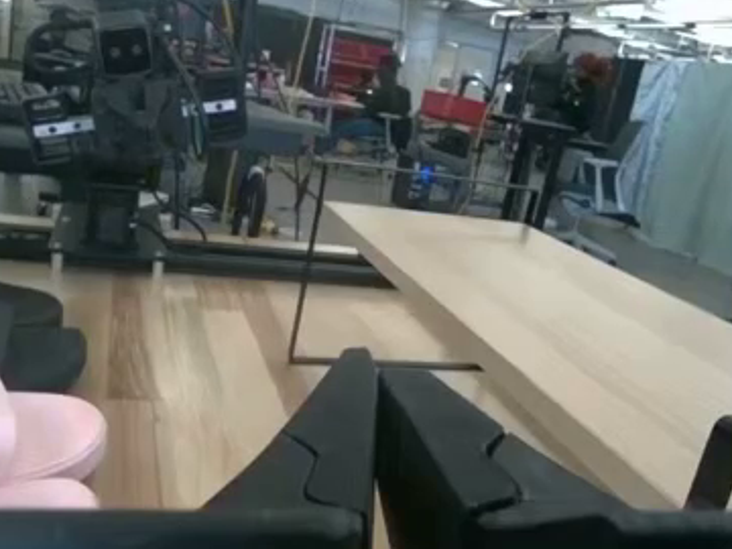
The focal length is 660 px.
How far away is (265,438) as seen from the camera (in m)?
0.462

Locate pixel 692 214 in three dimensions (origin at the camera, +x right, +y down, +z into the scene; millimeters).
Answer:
(2590, -482, 5460)

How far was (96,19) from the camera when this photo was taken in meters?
0.534

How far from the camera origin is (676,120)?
216.40 inches

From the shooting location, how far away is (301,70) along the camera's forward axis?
4983 mm

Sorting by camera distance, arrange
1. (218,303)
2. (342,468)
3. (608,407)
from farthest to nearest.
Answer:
(218,303) → (608,407) → (342,468)

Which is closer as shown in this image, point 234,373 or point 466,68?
point 234,373

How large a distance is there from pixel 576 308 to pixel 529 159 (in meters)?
4.677

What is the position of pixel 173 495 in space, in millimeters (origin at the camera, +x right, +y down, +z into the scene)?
(-114, 130, 382)

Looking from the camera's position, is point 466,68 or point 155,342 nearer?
point 155,342

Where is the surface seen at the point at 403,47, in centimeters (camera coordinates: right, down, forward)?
(28.6, -177.6, 515.9)

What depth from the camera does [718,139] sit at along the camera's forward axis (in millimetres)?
5303

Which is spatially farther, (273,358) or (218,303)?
(218,303)

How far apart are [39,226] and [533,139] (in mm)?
4439

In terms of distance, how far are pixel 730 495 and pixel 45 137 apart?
1.765ft

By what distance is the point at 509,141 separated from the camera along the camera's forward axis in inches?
196.28

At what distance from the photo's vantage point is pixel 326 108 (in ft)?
16.606

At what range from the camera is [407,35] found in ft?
16.944

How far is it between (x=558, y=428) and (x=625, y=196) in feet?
19.321

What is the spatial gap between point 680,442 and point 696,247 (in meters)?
5.795

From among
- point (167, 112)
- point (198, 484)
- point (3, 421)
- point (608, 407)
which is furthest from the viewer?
point (167, 112)

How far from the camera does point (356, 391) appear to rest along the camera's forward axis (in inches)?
3.43

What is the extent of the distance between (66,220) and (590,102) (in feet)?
14.876
